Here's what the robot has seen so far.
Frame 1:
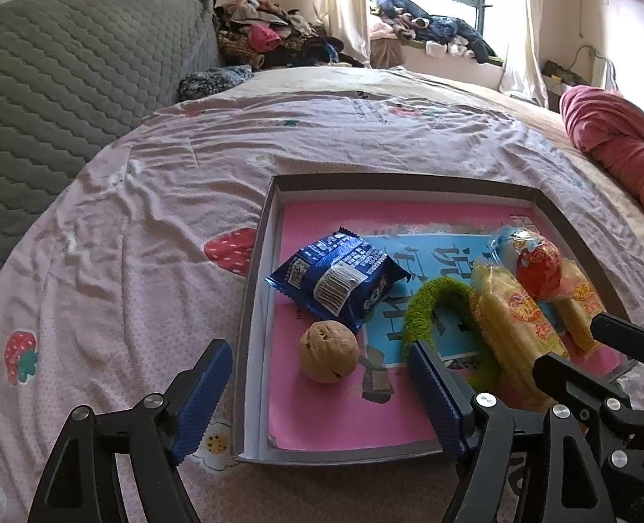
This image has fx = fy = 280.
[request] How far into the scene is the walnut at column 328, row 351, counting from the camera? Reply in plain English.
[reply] Along the camera's viewing axis, the walnut at column 328, row 351 is 0.136 metres out.
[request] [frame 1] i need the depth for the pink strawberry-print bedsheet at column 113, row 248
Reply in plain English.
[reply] The photo places the pink strawberry-print bedsheet at column 113, row 248 at a depth of 0.229 metres.
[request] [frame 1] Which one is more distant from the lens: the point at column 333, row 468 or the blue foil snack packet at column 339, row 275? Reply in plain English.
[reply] In terms of distance to the camera, between the point at column 333, row 468 and the blue foil snack packet at column 339, row 275 the larger belongs to the blue foil snack packet at column 339, row 275.
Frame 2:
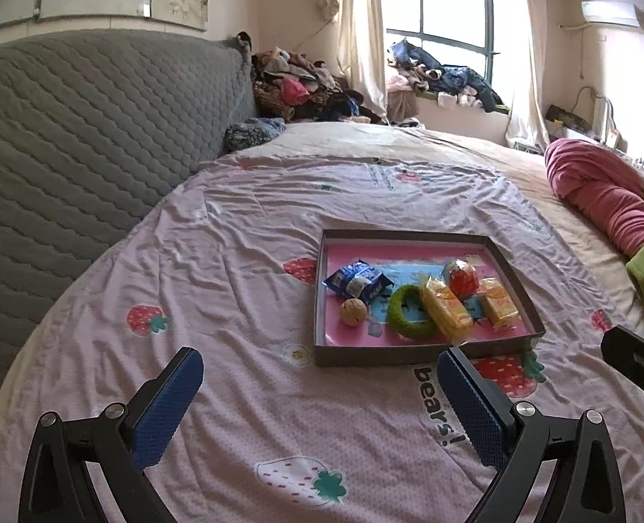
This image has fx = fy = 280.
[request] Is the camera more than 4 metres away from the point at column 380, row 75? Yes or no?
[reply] no
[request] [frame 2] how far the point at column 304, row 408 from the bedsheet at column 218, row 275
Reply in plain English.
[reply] The Euclidean distance from the point at column 304, row 408 to the bedsheet at column 218, row 275 measures 0.248 metres.
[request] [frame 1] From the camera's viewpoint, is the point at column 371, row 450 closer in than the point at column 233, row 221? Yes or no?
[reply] yes
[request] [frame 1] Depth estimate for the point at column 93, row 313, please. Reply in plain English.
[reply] The point at column 93, row 313 appears at a camera distance of 0.175 metres.
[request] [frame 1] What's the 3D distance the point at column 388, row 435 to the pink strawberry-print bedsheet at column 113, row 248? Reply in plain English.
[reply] Straight-line distance, the point at column 388, row 435 to the pink strawberry-print bedsheet at column 113, row 248: 0.288 metres.
